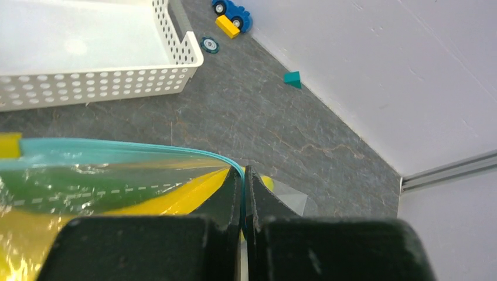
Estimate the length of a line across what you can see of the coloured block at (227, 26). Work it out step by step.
True size ≈ 5.3 cm
Endpoints: (218, 17), (236, 35)
Size in the image = √((236 − 218)² + (35 − 17)²) = 25 px
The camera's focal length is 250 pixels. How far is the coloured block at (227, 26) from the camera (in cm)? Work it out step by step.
Depth = focal length × true size ÷ size in the image = 250 × 5.3 ÷ 25 = 53.0 cm
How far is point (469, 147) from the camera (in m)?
0.53
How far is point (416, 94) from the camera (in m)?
0.52
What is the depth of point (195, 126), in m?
0.41
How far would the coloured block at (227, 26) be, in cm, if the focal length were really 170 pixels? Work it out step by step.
Depth = focal length × true size ÷ size in the image = 170 × 5.3 ÷ 25 = 36.0 cm
